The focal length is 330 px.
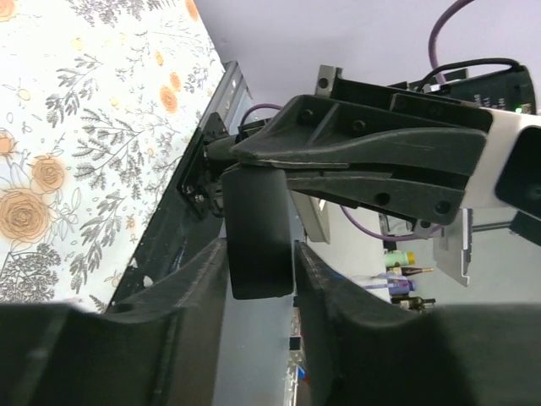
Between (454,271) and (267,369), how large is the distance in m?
0.413

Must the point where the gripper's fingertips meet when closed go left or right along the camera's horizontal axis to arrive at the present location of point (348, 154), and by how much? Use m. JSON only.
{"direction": "right", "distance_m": 0.040}

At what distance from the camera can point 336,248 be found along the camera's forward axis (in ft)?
3.631

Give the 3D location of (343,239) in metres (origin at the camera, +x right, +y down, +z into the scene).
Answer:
(0.270, 0.114, 1.123)

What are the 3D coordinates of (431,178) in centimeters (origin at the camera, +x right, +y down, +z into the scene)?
(8.6, -1.4, 16.9)

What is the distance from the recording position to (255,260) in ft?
0.446

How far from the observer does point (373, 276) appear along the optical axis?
1028 millimetres

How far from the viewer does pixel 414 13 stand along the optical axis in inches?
22.88

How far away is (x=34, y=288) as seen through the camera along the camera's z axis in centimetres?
24.4

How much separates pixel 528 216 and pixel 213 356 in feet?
0.568

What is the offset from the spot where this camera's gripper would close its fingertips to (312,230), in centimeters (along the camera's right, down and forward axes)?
(15.3, 5.8, 89.0)

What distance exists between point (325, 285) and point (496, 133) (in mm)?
143

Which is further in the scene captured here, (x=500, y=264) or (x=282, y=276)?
(x=500, y=264)

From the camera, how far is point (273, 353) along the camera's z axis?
653 millimetres

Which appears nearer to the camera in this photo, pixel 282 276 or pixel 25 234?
pixel 282 276

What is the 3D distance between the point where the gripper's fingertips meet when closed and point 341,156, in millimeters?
54

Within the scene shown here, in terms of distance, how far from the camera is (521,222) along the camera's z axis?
0.175 meters

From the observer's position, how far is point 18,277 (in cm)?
23.5

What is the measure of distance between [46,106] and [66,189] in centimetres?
7.1

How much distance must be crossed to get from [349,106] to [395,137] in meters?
0.035

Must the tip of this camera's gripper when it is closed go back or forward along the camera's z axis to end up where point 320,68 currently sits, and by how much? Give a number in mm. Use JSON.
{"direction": "forward", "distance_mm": 42}

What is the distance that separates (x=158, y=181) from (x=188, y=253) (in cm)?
10.4

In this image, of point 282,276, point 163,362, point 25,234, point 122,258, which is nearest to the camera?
point 163,362

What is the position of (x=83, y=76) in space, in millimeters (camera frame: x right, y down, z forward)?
(-176, -126, 319)

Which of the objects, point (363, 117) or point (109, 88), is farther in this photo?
point (109, 88)

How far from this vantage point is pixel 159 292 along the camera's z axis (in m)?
0.085

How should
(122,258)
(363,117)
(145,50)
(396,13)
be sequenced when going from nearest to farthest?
(363,117) → (122,258) → (145,50) → (396,13)
